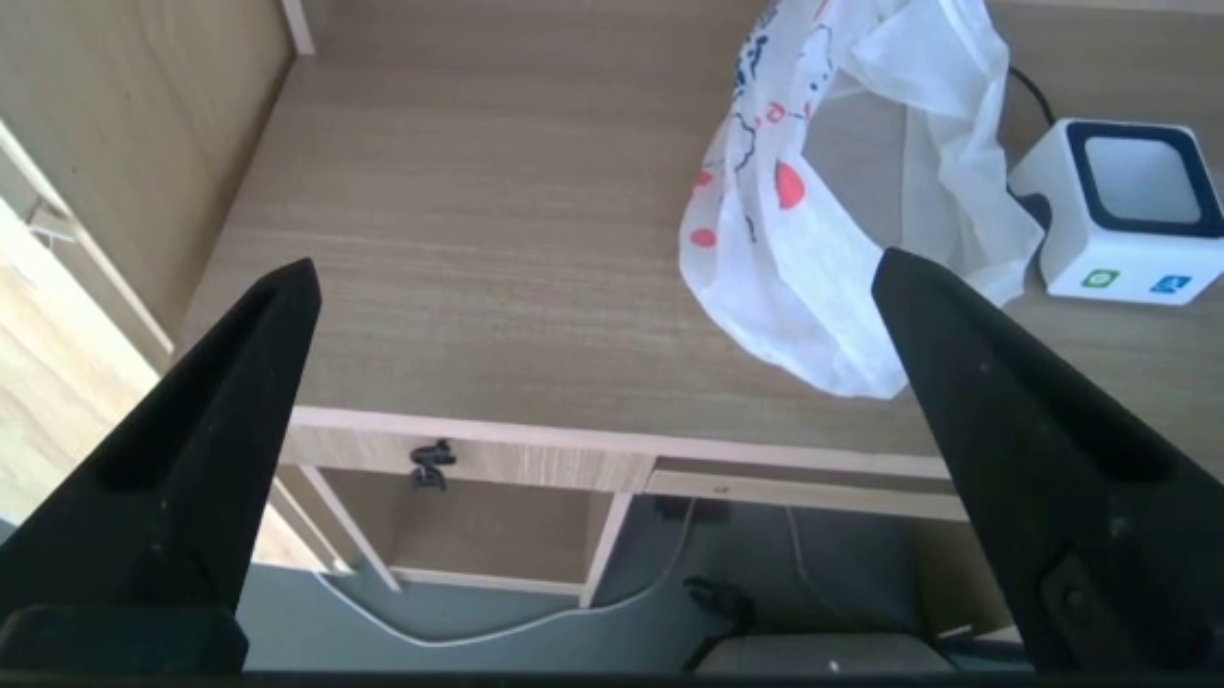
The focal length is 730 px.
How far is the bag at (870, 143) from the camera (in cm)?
49.7
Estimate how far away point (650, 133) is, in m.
0.56
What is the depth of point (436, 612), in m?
1.02
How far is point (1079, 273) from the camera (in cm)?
46.1
